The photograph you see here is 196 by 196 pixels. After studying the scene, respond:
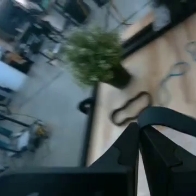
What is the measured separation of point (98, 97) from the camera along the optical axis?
25.40 inches

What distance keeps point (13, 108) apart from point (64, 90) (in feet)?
9.061

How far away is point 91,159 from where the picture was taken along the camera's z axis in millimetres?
518

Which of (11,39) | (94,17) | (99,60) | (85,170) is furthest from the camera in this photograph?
(11,39)

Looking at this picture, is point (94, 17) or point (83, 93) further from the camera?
point (94, 17)

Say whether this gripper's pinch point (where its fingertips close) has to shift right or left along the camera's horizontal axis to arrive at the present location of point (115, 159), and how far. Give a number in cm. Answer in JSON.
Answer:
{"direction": "left", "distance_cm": 2.0}

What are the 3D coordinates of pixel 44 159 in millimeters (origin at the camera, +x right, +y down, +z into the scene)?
(-744, 884, 2634)

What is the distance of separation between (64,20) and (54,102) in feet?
6.118

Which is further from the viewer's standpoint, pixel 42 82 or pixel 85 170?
pixel 42 82

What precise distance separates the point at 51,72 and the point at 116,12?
2102 mm

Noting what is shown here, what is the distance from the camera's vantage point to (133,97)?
1.643 ft

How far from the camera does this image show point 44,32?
165.07 inches

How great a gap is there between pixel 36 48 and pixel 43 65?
0.791 metres

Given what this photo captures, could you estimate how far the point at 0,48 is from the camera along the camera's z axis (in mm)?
4518

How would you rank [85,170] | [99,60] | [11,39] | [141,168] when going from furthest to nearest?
[11,39] → [99,60] → [141,168] → [85,170]

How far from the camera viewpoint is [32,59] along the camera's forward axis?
16.384 ft

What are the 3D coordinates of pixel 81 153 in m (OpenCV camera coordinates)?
(-0.046, 0.167, 0.537)

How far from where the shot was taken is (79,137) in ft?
7.307

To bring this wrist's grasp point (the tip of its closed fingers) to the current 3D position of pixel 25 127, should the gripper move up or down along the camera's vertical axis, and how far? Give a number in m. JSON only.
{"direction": "down", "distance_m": 0.541}

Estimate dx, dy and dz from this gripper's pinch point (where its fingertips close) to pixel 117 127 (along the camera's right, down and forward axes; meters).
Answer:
(0.031, 0.062, 0.388)

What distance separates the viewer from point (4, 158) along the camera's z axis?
360.9 centimetres

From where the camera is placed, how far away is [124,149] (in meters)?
0.070

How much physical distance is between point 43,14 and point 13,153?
2808mm

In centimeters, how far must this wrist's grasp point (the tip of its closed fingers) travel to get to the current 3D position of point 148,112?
1.5

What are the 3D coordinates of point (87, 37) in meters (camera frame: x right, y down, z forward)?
(-0.024, -0.147, 0.436)

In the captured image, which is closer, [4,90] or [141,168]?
[141,168]

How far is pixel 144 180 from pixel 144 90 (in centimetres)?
23.2
